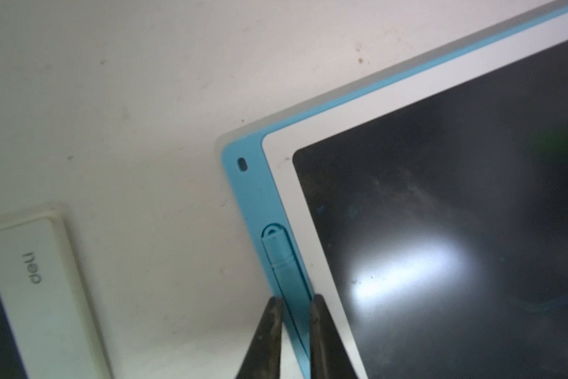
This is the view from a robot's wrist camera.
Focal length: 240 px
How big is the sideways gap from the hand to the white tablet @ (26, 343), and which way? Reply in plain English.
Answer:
The lateral offset of the white tablet @ (26, 343) from the gripper fingertips is 4.0 inches left.
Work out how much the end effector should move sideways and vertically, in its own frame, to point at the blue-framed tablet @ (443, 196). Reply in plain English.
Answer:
The alignment correction needed for the blue-framed tablet @ (443, 196) in the gripper frame is 2.2 inches right and 1.5 inches up.
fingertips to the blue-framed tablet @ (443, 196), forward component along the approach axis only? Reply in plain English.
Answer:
The forward distance from the fingertips along the tool axis to the blue-framed tablet @ (443, 196) is 0.6 inches.
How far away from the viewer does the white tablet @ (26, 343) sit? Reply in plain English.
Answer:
The range from the camera to the white tablet @ (26, 343) is 3.6 inches.
